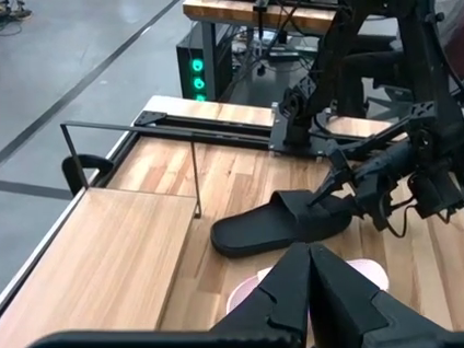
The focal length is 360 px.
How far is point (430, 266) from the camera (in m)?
0.621
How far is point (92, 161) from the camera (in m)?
0.694
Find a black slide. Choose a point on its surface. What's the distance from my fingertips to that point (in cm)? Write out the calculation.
Where the fingertips would meet: pixel (314, 262), depth ≈ 11.0 cm
Black slide: pixel (285, 222), depth ≈ 63.3 cm
Ahead = object depth − fingertip depth = 63.3 − 11.0 = 52.3 cm
Right of the fingertips ≈ -0.4 cm
Down from the fingertips ≈ 2.1 cm
Distance = √(ahead² + right² + down²) = √(52.3² + (-0.4)² + 2.1²) = 52.3 cm
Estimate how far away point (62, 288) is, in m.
0.491
